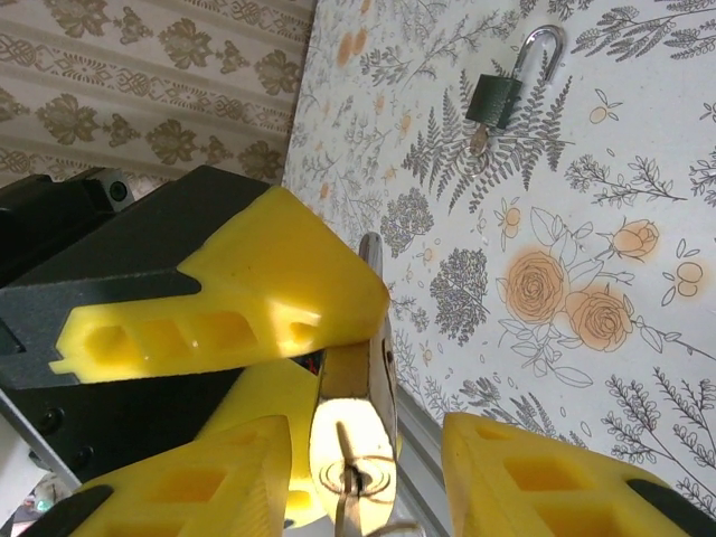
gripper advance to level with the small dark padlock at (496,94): 8.1 inches.
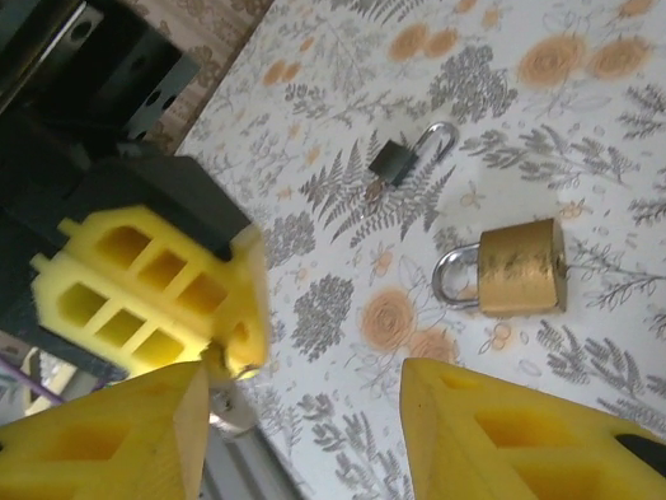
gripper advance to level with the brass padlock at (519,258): 5.5 inches.
